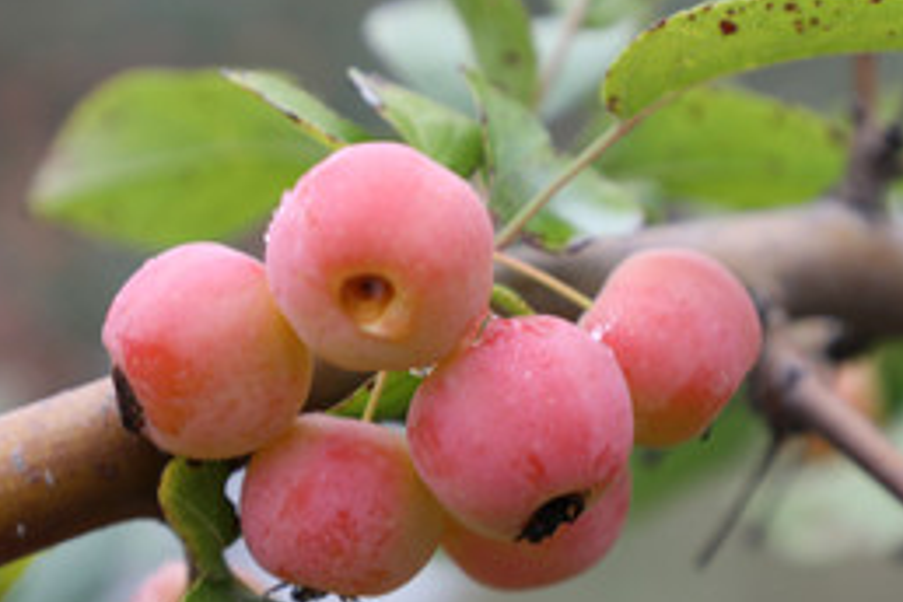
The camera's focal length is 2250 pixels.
| depth of the red crabapple located at (383, 257) (centimetres) | 24.0 |
| the red crabapple located at (383, 257) → the cluster of crabapples located at (358, 502) length (centimetres) | 3.1 |
| the green leaf located at (827, 33) vs pixel (827, 152) farther | pixel (827, 152) |
| distance camera to the leaf stem located at (568, 176) (centimetres) | 28.5 |
